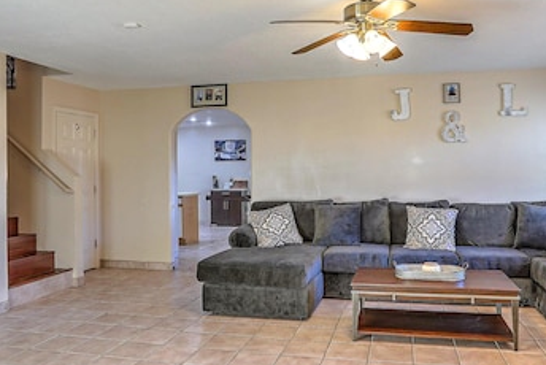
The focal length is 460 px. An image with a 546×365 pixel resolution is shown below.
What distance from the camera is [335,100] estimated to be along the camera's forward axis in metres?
5.64

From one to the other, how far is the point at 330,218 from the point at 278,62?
69.8 inches

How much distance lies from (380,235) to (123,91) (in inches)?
154

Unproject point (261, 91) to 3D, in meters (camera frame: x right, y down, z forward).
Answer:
(-0.14, -1.17, 5.88)

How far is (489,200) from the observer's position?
5259 millimetres

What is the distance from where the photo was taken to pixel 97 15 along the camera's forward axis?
3379 millimetres

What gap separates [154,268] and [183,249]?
157cm

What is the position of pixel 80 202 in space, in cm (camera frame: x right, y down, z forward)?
(-228, 23, 568)

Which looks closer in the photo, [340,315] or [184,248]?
[340,315]

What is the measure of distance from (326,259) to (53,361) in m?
2.48

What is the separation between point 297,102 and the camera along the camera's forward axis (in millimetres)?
5772

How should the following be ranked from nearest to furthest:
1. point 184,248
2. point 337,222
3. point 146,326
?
1. point 146,326
2. point 337,222
3. point 184,248

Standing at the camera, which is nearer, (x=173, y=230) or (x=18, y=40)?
(x=18, y=40)

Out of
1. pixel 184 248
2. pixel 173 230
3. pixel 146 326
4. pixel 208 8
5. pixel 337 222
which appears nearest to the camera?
pixel 208 8

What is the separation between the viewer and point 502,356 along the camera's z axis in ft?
10.4

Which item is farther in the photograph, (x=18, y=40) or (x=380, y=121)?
(x=380, y=121)

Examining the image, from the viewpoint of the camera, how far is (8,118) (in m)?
5.80

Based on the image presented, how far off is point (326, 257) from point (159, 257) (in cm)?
265

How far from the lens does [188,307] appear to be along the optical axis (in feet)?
14.9

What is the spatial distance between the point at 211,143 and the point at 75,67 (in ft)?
21.2

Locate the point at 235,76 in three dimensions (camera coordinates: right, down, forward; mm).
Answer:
(-433, -1271, 5562)

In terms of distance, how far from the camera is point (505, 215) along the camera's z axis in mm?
4808

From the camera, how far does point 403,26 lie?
111 inches
